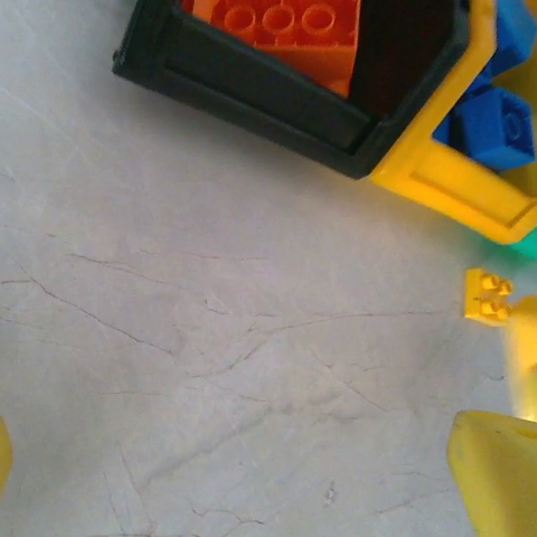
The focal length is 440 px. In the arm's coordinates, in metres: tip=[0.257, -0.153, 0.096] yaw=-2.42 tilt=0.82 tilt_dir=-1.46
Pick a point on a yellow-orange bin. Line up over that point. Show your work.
Yellow-orange bin: pixel (454, 185)
Where the gripper would land: (110, 400)
Error right in the image: about 0.155 m
Error up in the image: about 0.099 m
Image right, in the arm's axes = (cos(yaw), sin(yaw)) = (cos(-2.42), sin(-2.42)) = (-0.751, -0.661)
Image up, in the arm's axes = (-sin(yaw), cos(yaw)) = (0.661, -0.751)
Move = error right * image right + error up * image up = 0.155 * (-0.751, -0.661) + 0.099 * (0.661, -0.751) = (-0.051, -0.177) m
Target = tip + move = (0.257, -0.153) + (-0.051, -0.177) = (0.206, -0.330) m
Length of the move = sqrt((-0.051)^2 + (-0.177)^2) = 0.184 m
Already lined up (within 0.02 m)? 0.184 >= 0.02, so no
